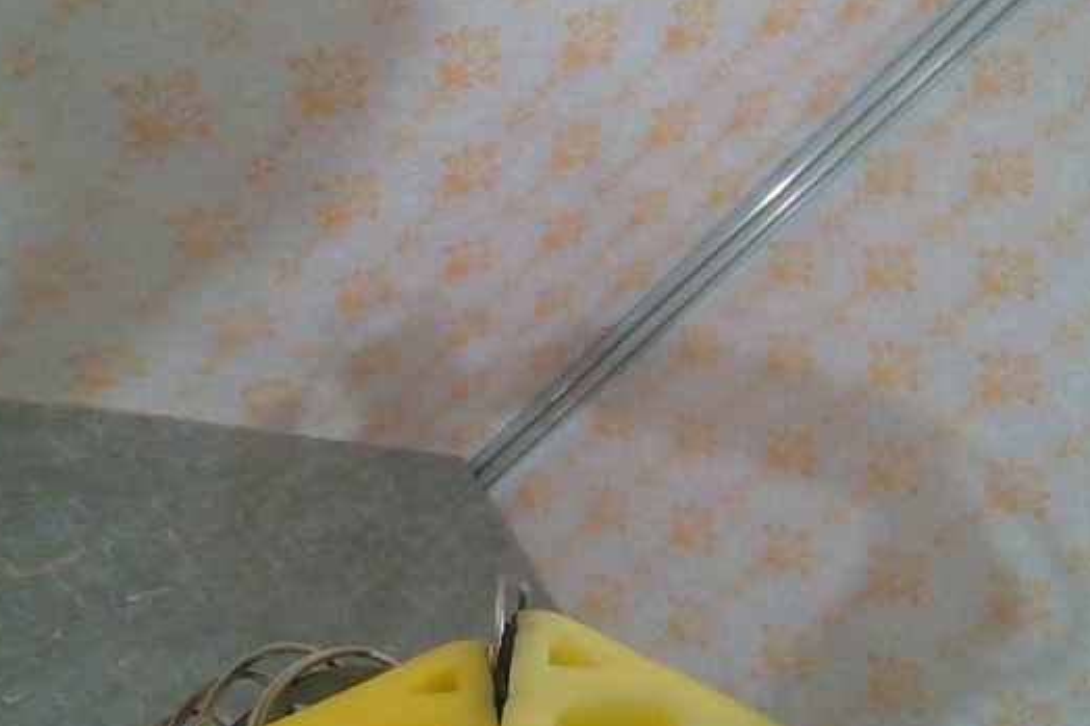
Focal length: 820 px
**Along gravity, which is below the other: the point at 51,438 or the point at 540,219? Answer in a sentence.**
Of the point at 51,438 and the point at 540,219, the point at 51,438 is lower.

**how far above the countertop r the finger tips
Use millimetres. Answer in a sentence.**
To bring its tips level with the countertop, the hand must descend 338 mm.

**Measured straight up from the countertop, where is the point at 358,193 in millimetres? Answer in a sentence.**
Measured up from the countertop, the point at 358,193 is at 229 mm.

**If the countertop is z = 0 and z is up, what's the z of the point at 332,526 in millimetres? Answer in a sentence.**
Relative to the countertop, the height of the point at 332,526 is 0 mm.

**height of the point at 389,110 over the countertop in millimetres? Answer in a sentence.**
Relative to the countertop, the height of the point at 389,110 is 288 mm.

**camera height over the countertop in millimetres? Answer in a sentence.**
The camera is 389 mm above the countertop.

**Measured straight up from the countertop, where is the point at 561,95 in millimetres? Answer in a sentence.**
Measured up from the countertop, the point at 561,95 is at 366 mm.

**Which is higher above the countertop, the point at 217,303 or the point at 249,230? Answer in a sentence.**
The one that's higher is the point at 249,230.

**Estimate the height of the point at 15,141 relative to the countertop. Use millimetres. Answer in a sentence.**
Relative to the countertop, the height of the point at 15,141 is 171 mm.

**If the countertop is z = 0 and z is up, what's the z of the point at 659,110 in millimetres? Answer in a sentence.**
Relative to the countertop, the height of the point at 659,110 is 409 mm.

